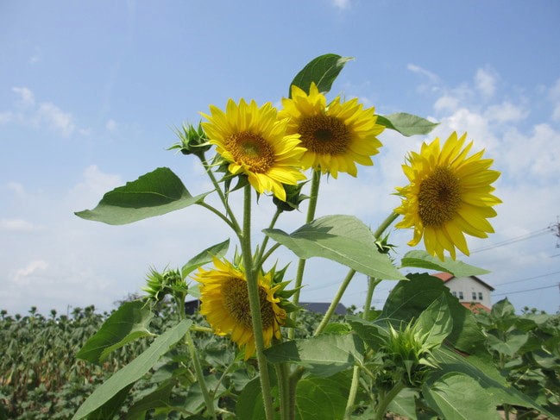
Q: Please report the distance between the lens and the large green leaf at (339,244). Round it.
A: Approximately 64 cm.
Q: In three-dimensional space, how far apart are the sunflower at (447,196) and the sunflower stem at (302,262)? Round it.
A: Approximately 18 cm.
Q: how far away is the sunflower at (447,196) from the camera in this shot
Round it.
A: Approximately 82 cm.
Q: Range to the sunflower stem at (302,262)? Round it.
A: Approximately 76 cm.
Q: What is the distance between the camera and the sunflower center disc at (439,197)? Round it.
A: Approximately 81 cm.
